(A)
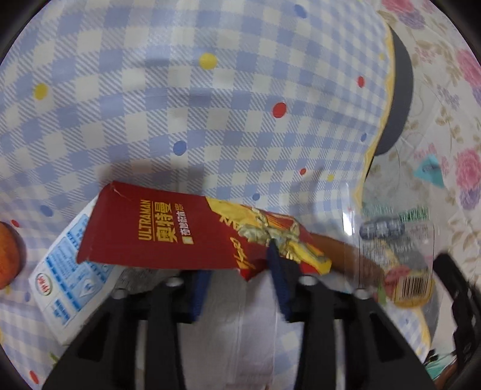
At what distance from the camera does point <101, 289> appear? Around 7.8 centimeters.
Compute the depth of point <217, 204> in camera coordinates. Around 15.6 centimeters.
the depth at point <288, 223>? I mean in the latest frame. Around 19.4 centimeters.
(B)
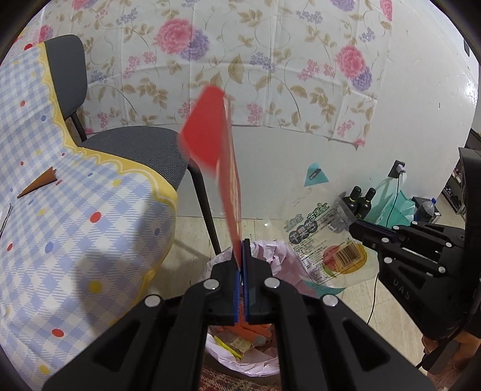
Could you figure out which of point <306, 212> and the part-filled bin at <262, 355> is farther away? The part-filled bin at <262, 355>.
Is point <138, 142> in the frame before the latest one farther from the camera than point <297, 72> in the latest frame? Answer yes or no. No.
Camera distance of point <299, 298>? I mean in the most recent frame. Around 6.6 centimeters.
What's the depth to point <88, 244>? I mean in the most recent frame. Around 13.4 centimeters.
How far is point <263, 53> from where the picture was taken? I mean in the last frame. Around 36.2 centimeters.
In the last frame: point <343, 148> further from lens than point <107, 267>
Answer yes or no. Yes.
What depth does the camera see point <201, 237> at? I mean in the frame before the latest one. Around 11.1 centimeters.
